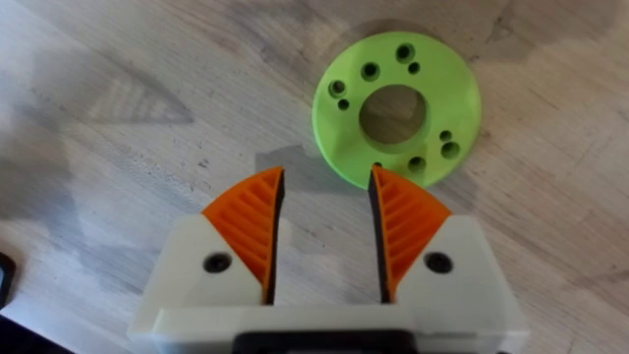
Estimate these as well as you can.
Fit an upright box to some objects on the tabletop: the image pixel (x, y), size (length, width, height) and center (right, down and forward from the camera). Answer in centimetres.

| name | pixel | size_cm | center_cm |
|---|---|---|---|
| green plastic disc | [449, 88] | [8.9, 8.2, 2.2] | [4.5, -3.7, 20.2] |

